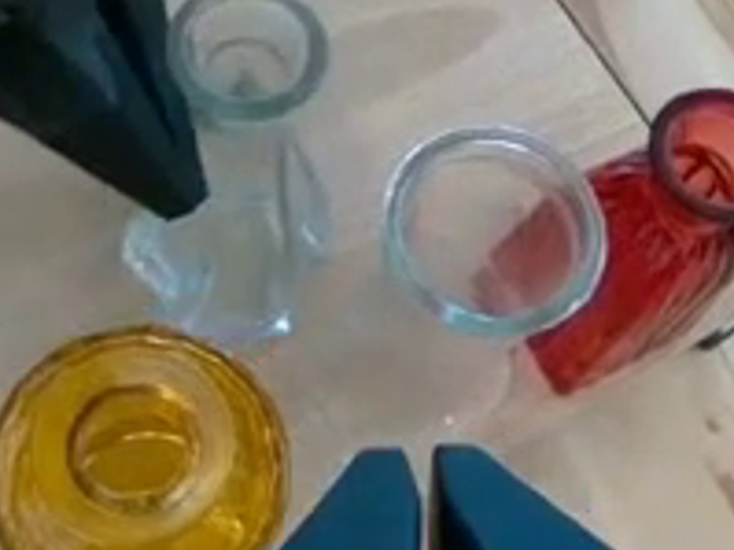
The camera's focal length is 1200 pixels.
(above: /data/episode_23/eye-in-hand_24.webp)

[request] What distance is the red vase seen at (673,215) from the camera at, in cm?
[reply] Depth: 31.3 cm.
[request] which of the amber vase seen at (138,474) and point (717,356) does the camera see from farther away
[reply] Point (717,356) sits farther back.
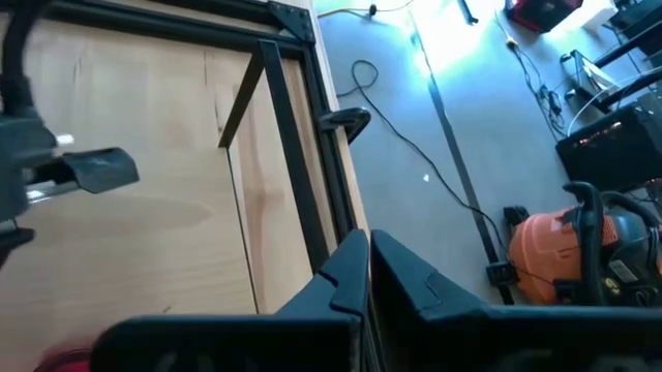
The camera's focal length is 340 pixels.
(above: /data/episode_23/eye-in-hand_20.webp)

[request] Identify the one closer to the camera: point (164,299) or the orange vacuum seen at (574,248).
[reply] Point (164,299), by the look of it.
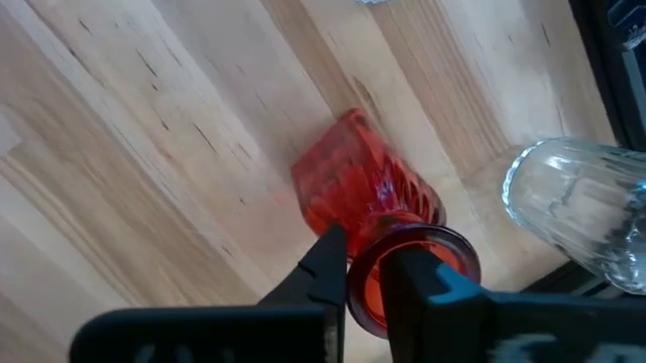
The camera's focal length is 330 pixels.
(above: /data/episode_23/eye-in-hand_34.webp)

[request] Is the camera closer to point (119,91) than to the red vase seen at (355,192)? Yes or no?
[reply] no
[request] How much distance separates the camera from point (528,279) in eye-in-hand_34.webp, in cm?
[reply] 22.7 cm from the camera.
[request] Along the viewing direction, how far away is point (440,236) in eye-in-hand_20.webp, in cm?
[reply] Around 162.6 cm.
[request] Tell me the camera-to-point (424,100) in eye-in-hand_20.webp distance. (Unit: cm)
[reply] Close to 202.3 cm.
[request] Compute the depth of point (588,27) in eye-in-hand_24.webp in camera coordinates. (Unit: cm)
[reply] Estimated at 49.7 cm.
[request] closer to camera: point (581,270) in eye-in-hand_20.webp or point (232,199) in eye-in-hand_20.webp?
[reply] Point (232,199) in eye-in-hand_20.webp is nearer the lens.
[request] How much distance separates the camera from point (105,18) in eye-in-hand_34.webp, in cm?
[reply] Point (105,18) in eye-in-hand_34.webp sits about 15.5 cm away.
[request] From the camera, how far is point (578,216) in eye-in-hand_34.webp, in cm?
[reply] It's roughly 16.7 cm from the lens.
